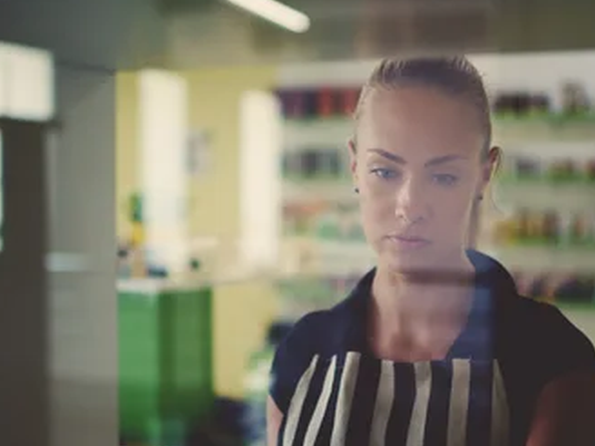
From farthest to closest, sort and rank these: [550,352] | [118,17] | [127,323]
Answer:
[127,323] → [550,352] → [118,17]

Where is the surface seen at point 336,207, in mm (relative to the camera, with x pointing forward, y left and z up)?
(1327, -59, 23)

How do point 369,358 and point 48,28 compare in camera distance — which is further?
point 369,358

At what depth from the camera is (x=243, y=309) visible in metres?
1.57

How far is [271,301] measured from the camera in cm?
148

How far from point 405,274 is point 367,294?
65 millimetres

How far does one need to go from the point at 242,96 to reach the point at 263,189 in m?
0.51

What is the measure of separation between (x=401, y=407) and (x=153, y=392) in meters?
0.40

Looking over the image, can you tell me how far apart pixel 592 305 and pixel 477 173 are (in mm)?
2419

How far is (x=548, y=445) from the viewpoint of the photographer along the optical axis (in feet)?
3.22

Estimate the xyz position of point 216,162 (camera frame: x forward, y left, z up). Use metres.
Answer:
(1.78, 0.16, 0.12)

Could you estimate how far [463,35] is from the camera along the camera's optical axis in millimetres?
817

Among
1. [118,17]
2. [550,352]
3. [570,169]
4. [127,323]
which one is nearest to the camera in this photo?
[118,17]

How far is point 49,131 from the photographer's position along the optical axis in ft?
3.42

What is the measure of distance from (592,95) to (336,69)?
274 cm

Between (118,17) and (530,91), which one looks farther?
(530,91)

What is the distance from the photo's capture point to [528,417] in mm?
1003

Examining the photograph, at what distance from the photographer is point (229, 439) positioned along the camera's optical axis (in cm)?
124

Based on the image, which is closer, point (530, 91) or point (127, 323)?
point (127, 323)

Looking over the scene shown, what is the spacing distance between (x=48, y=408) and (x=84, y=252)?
0.63 feet

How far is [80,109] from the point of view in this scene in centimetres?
104

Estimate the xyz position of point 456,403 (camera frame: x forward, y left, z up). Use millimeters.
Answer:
(1024, -187, -213)

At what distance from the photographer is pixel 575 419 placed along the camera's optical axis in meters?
0.99
